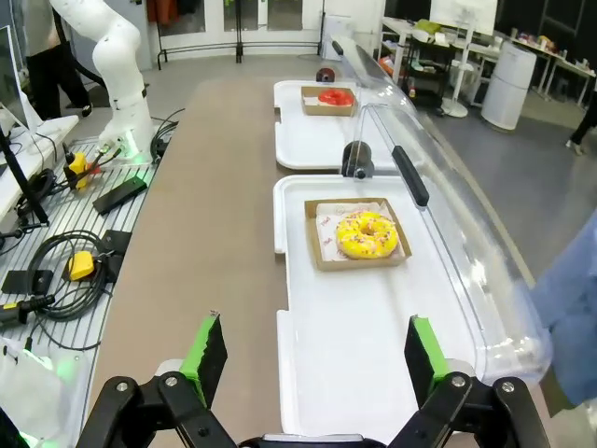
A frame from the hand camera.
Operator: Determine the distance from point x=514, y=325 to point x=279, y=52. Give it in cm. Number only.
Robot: 440.1
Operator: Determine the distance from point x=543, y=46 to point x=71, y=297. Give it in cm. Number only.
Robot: 503.9
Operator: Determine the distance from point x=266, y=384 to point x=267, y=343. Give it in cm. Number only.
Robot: 5.3
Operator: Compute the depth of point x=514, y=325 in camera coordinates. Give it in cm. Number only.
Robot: 24.0
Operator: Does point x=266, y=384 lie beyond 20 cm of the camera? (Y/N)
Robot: Y.
